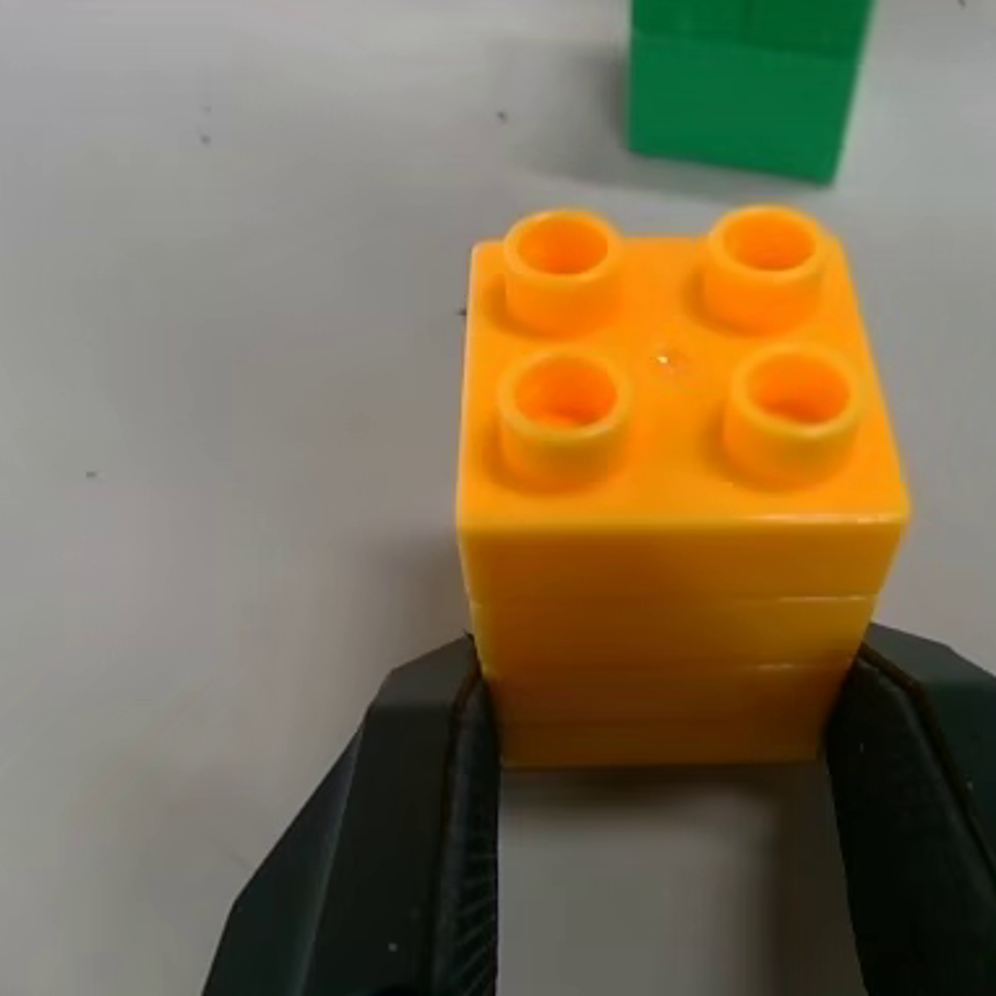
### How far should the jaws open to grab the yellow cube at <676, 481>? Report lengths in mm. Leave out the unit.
33

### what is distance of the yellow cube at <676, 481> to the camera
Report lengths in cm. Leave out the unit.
7.6

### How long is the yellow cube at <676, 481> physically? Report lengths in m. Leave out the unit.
0.047

